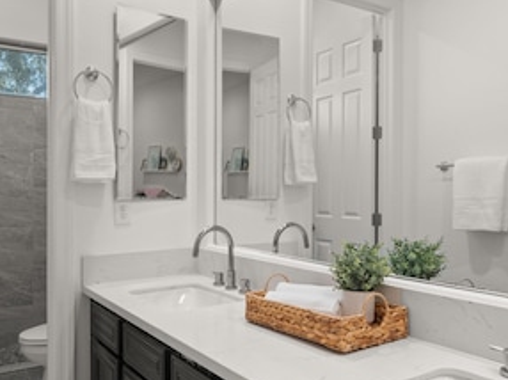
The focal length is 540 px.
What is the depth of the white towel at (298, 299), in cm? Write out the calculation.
Endpoints: (265, 293), (339, 308)
Real size ≈ 22.6 cm
Size in the image = √((339 − 265)² + (308 − 293)²) = 76 px
Depth = focal length × real size / size in the image = 540 × 22.6 / 76 = 160.6 cm
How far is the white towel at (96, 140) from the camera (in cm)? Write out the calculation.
Endpoints: (93, 99), (93, 182)
Real size ≈ 35.9 cm
Size in the image = 182 − 99 = 83 px
Depth = focal length × real size / size in the image = 540 × 35.9 / 83 = 233.6 cm
